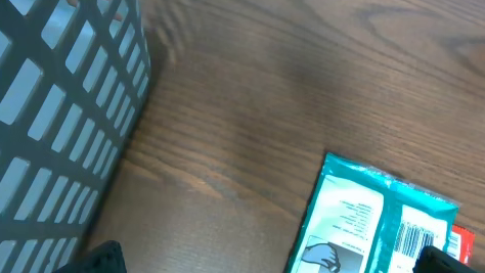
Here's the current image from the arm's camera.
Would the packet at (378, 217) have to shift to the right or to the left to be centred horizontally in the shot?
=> left
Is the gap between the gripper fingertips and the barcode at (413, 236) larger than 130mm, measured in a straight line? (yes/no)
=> Yes.
